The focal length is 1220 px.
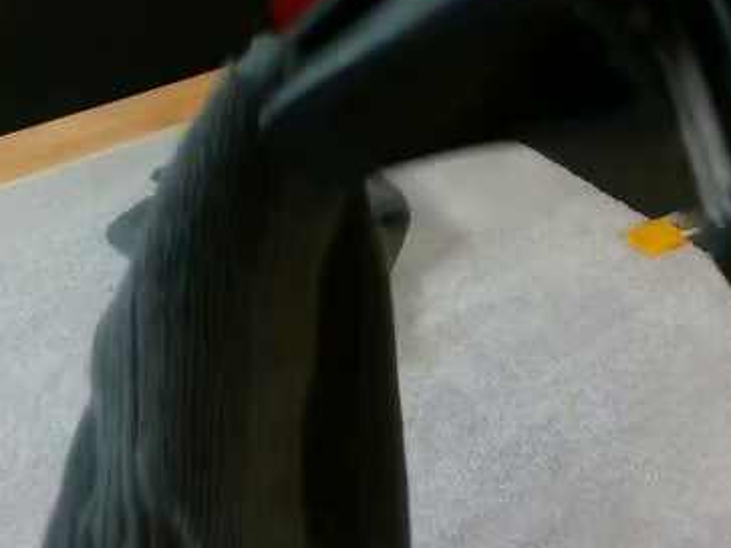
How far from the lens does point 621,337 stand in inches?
27.41

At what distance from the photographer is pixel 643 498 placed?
0.597 metres

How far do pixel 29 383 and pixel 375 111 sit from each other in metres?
0.450

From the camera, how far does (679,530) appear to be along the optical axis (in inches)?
22.98

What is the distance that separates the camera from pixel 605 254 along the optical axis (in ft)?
2.492

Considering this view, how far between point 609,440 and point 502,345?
0.084 meters

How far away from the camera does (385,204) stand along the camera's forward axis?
2.381 feet

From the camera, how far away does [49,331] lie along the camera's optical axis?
64.8 centimetres

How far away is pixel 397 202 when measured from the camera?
2.413 ft

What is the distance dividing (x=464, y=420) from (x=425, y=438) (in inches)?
0.99

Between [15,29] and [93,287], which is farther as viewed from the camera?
[15,29]

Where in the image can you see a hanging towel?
[226,506]

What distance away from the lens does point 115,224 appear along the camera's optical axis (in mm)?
727

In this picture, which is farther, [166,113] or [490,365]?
[166,113]

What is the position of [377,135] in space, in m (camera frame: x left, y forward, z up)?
(-0.002, 0.212, 0.024)

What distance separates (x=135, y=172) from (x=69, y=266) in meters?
0.104

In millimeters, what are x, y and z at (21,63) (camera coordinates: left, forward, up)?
(309, 1110, 188)

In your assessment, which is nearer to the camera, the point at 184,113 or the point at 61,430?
the point at 61,430
